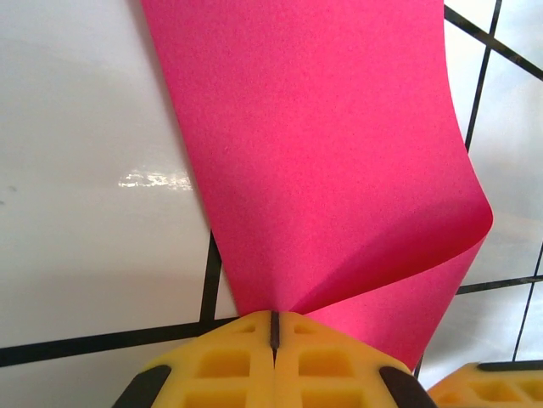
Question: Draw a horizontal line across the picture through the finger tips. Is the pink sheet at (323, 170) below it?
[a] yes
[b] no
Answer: b

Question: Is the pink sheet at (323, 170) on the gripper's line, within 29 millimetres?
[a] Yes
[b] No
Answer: b

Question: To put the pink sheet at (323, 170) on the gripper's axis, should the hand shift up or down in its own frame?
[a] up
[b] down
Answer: a

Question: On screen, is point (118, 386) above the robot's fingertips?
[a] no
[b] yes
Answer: a

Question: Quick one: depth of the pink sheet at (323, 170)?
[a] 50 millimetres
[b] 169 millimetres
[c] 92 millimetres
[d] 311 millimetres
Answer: c

